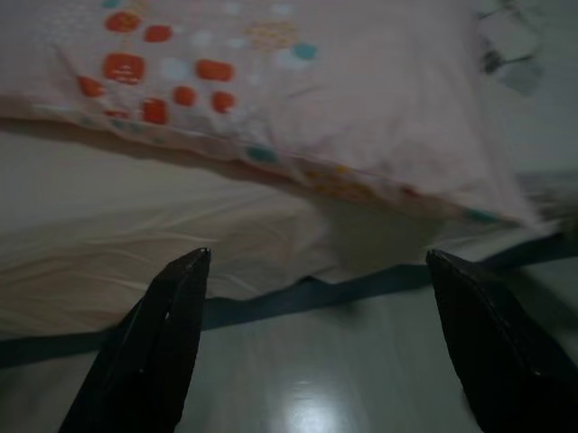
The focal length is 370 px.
Is the surface at column 473, row 314 set back farther from the camera than the surface at column 301, row 192? Yes or no?
no

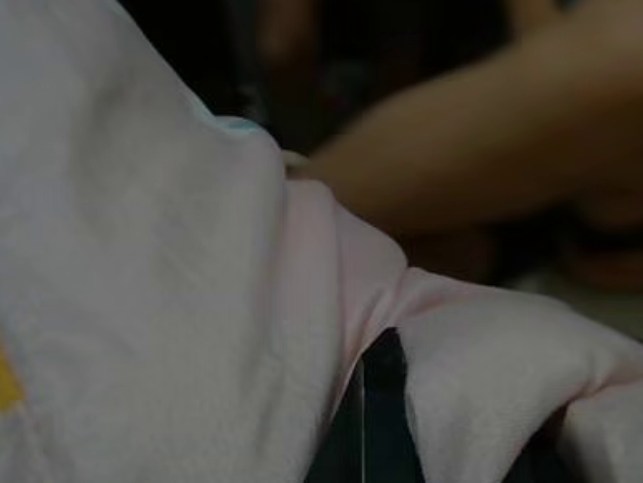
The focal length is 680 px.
Is the surface at column 225, row 321 set back farther from the camera than the surface at column 466, row 478? Yes or no?
yes

